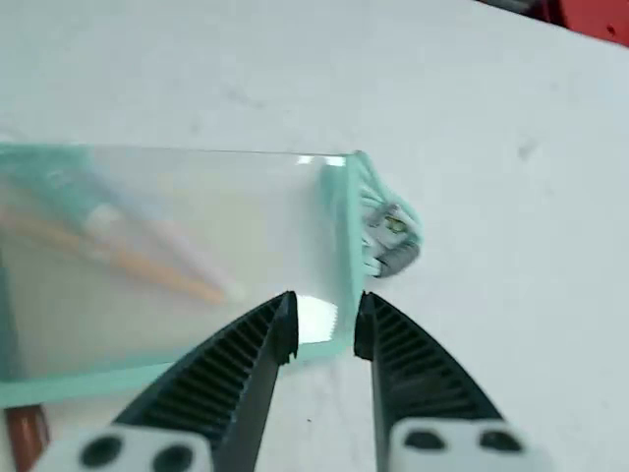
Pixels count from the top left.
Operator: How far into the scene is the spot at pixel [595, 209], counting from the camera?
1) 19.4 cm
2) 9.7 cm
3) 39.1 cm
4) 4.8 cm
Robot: 3
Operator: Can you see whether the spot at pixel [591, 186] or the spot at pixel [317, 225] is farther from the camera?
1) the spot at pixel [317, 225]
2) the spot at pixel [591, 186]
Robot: 2
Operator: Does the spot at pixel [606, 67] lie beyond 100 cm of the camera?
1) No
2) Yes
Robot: 1
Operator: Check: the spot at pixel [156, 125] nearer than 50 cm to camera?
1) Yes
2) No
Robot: 1
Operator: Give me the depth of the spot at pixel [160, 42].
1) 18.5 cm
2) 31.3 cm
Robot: 2
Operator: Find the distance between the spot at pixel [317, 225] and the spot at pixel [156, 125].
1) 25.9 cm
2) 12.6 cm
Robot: 2
